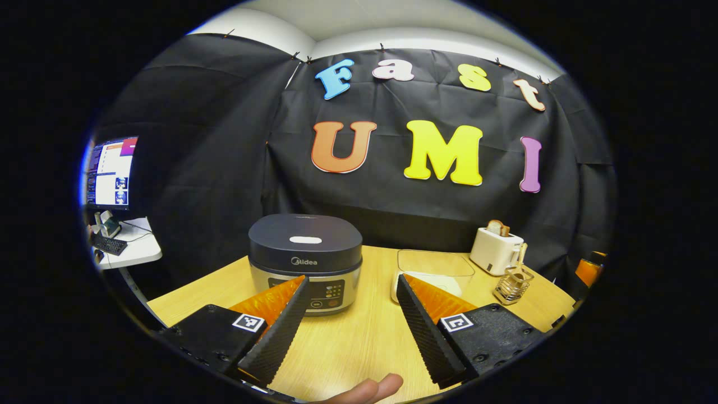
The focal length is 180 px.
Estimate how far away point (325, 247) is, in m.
0.241
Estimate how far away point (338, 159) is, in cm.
72.8
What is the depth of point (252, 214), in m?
0.780
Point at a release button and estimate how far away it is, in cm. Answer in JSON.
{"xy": [305, 239], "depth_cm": 25.6}
